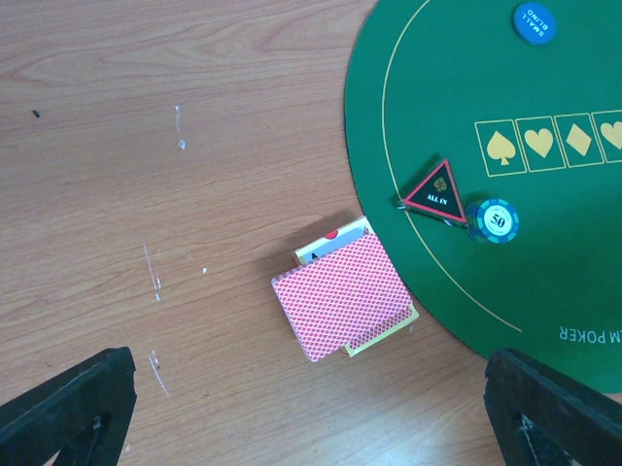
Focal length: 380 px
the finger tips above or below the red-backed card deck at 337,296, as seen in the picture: below
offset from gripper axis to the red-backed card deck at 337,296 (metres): 0.021 to the right / 0.088 down
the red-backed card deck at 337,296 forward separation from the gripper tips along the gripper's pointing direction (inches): 6.5
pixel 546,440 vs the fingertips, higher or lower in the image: lower
